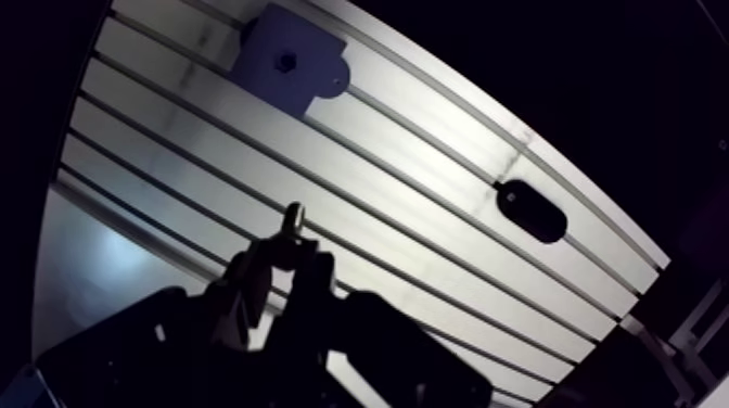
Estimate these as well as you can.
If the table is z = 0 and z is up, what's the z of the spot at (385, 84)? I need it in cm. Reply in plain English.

It's 0.0 cm up.

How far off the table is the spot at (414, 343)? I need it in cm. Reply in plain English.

It's 33.1 cm up.

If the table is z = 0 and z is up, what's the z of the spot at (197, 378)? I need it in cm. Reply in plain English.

It's 35.2 cm up.

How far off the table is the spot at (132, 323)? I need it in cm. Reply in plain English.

It's 32.8 cm up.

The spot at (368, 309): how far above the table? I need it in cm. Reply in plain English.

Its height is 31.5 cm.

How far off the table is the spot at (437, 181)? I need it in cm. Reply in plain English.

It's 0.0 cm up.

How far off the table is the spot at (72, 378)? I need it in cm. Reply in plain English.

Its height is 35.1 cm.

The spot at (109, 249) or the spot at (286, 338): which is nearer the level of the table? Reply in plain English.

The spot at (109, 249) is lower.

